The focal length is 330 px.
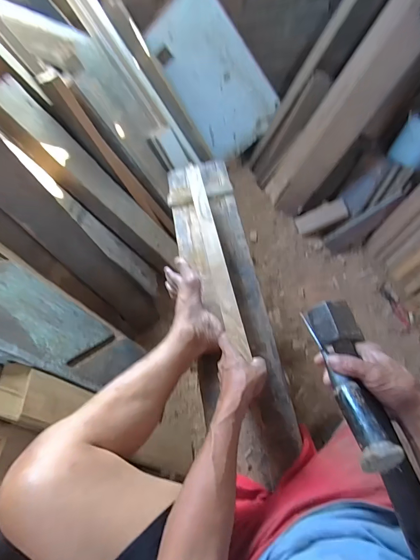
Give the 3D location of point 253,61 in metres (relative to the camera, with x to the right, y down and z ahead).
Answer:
(0.182, -0.921, 1.378)

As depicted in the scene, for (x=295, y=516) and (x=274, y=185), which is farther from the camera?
(x=274, y=185)

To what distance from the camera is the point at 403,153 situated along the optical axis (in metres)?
1.347

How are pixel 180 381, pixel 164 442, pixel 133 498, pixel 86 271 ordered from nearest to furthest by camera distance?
1. pixel 133 498
2. pixel 164 442
3. pixel 86 271
4. pixel 180 381

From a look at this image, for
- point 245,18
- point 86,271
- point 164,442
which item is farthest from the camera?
point 245,18

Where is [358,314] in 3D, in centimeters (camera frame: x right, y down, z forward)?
(63.0, 14.6, 138.1)

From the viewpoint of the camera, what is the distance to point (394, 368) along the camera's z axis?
0.423 m

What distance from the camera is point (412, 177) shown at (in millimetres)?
1308

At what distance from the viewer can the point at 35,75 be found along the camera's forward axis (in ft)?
3.134

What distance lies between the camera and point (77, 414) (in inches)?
19.33

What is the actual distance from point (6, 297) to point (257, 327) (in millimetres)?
543

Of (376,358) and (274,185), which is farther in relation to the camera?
(274,185)

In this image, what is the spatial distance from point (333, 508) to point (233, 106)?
59.87 inches

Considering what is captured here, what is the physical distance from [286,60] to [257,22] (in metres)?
0.198

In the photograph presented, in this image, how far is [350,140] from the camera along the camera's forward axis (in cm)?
127.5

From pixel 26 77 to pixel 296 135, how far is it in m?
1.024

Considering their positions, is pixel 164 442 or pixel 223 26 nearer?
pixel 164 442

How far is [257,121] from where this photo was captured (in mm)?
1558

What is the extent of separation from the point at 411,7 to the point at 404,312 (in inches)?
40.49

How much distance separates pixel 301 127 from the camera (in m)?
1.392

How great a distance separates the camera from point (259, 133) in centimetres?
160.5

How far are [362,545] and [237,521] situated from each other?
6.89 inches

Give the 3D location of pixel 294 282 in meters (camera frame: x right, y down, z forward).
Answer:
(0.372, 0.011, 1.444)
